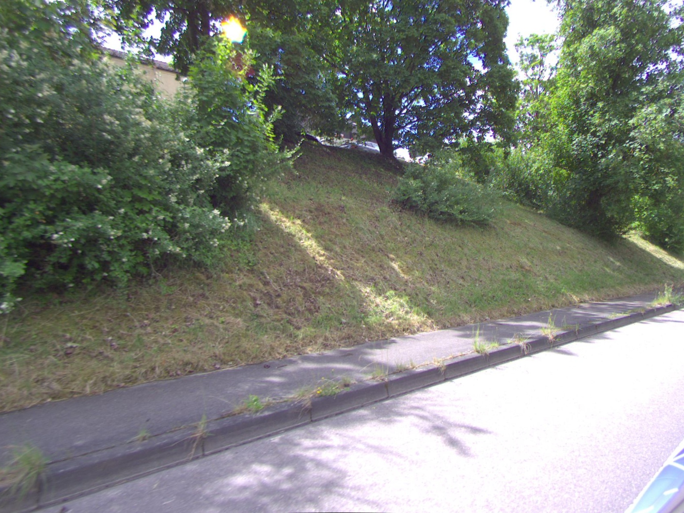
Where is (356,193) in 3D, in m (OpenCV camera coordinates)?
(0.45, -1.89, 13.17)

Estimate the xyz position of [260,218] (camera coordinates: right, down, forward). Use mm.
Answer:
(-1603, -712, 8306)

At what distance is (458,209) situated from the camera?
13.4m

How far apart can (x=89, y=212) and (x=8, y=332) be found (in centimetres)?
148

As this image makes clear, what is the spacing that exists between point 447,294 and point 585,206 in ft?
56.8

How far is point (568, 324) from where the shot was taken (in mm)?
7890

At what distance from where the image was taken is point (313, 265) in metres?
7.85

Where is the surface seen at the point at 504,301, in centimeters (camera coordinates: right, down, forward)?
(364, 97, 954)

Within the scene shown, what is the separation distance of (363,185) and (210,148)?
25.7ft

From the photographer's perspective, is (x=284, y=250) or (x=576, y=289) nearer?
(x=284, y=250)

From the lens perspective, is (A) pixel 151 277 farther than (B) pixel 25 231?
Yes

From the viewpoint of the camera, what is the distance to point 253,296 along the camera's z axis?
6395mm

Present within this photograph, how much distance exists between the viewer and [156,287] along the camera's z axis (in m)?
5.71

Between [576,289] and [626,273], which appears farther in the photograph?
[626,273]

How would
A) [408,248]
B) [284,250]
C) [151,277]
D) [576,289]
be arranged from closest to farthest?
[151,277], [284,250], [408,248], [576,289]

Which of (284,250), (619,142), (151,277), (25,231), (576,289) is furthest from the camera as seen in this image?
(619,142)

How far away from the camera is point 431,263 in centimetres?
1003

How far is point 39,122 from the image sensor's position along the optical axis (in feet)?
17.4

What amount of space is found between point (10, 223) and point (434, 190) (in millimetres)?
10306

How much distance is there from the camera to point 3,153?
4.67 m

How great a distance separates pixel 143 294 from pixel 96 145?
198 cm

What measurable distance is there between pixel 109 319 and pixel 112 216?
45.7 inches

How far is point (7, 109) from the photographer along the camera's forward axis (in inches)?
175
